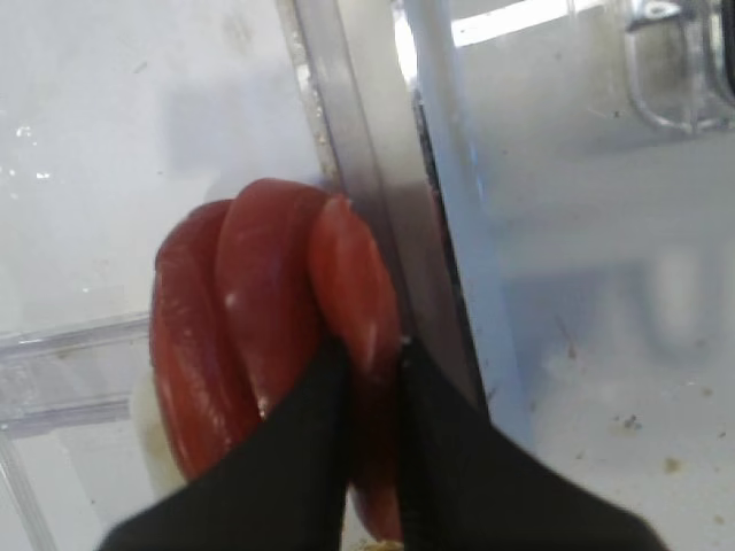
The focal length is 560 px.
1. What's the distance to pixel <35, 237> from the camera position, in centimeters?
19.7 centimeters
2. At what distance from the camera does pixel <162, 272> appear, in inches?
5.1 inches
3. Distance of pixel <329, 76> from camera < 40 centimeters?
yes
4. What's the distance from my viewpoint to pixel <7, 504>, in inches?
9.2 inches
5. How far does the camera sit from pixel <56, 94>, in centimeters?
18.1 centimeters
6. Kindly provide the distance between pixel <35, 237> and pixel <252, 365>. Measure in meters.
0.122 meters
